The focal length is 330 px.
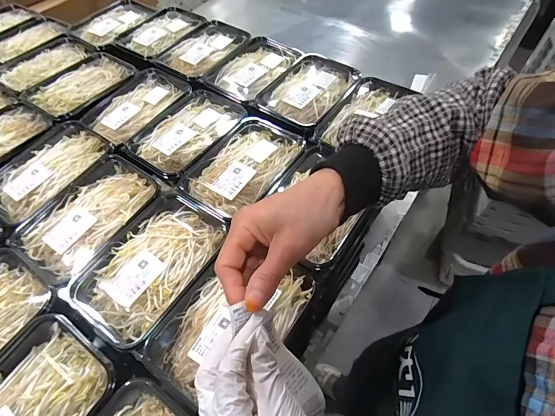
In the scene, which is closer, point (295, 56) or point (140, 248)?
point (140, 248)

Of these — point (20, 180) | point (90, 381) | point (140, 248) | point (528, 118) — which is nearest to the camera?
point (528, 118)

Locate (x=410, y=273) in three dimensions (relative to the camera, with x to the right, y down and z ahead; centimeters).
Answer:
(63.4, 31.2, 160.2)

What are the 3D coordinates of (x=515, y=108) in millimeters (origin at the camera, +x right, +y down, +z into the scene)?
(202, -85, 284)

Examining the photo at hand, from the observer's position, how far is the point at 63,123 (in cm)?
53.8

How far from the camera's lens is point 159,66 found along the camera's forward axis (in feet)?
2.097

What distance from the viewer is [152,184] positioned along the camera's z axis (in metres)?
0.473

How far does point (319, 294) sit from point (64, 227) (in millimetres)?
368

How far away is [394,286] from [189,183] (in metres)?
1.360

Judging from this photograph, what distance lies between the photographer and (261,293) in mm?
244

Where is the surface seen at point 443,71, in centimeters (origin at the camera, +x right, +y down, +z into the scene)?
(67.5, -55.7, 135.9)

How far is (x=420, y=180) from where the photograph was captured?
323 mm

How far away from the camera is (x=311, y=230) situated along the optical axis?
0.255 metres

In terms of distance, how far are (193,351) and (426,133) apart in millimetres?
314

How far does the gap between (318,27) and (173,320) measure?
1.414 metres

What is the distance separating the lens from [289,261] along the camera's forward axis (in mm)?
249

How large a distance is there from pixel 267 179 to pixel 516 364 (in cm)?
34.3

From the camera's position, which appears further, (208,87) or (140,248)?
(208,87)

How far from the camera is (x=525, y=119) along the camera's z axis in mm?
275

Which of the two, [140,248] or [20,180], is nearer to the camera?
[140,248]

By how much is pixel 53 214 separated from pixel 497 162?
1.753 feet

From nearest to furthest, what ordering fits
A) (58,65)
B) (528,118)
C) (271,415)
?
(271,415), (528,118), (58,65)

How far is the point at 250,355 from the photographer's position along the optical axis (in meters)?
0.229
